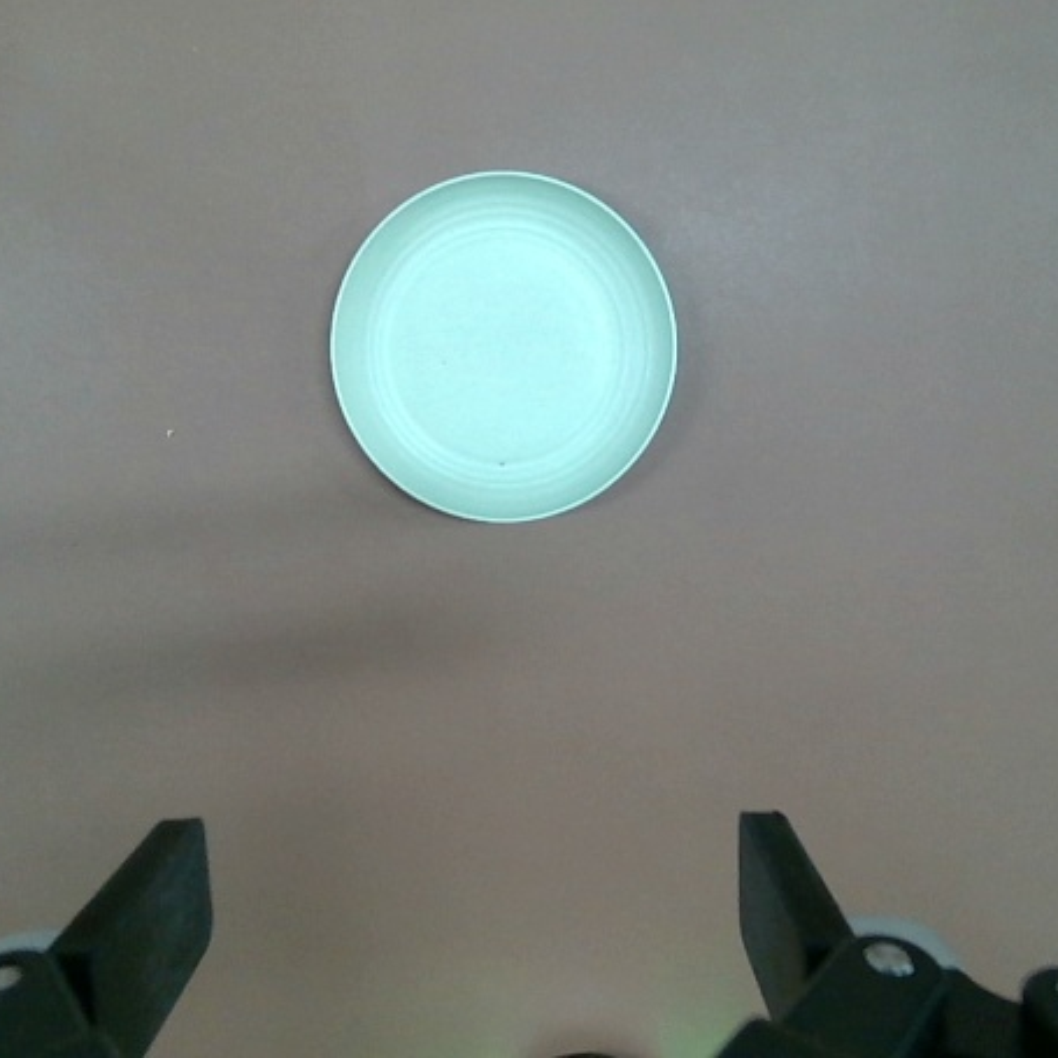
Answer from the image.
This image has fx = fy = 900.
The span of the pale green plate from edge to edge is 8.8 in.
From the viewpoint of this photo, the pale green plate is 23.6 in away.
